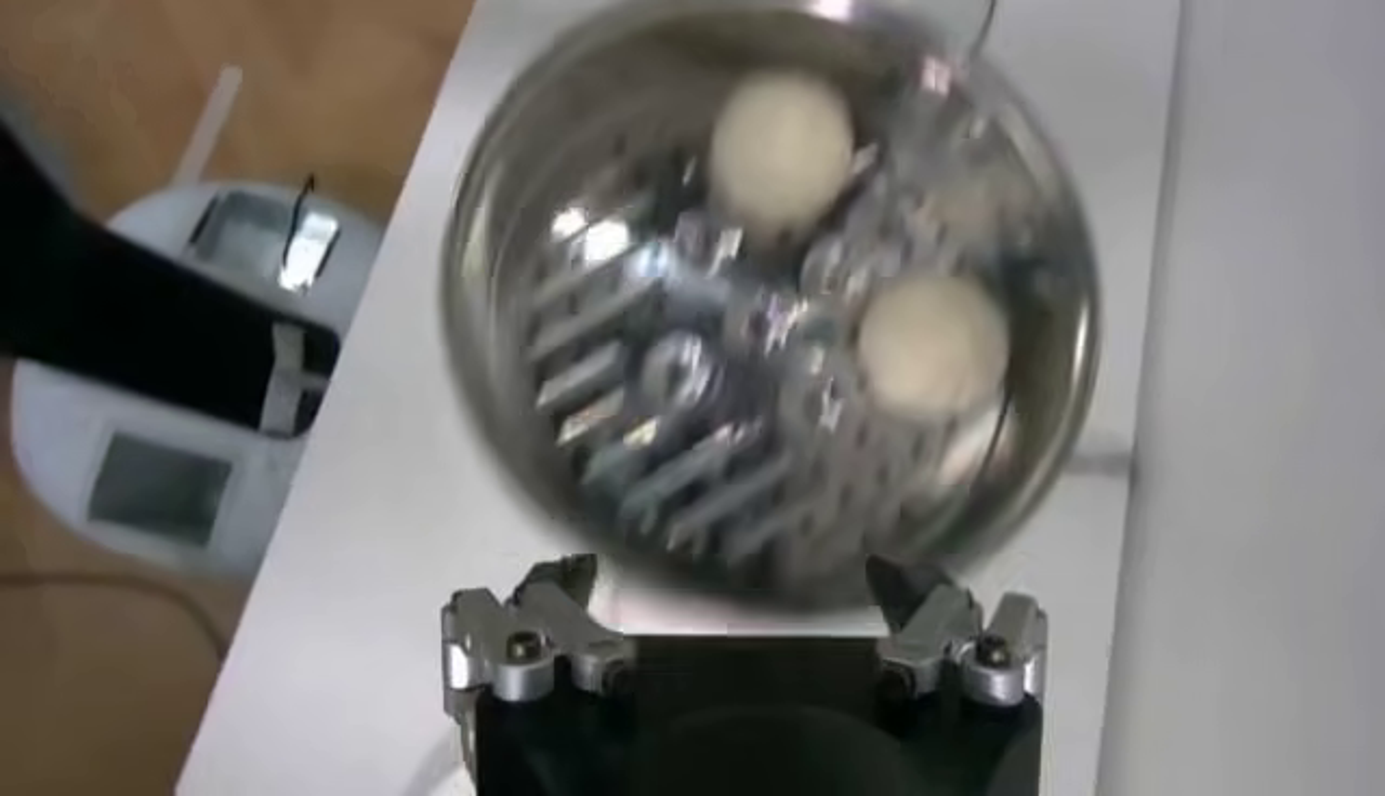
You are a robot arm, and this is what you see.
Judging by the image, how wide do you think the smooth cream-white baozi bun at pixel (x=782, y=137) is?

Roughly 7.3 centimetres

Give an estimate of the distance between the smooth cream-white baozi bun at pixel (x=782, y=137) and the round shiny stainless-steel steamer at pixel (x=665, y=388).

Roughly 13.9 centimetres

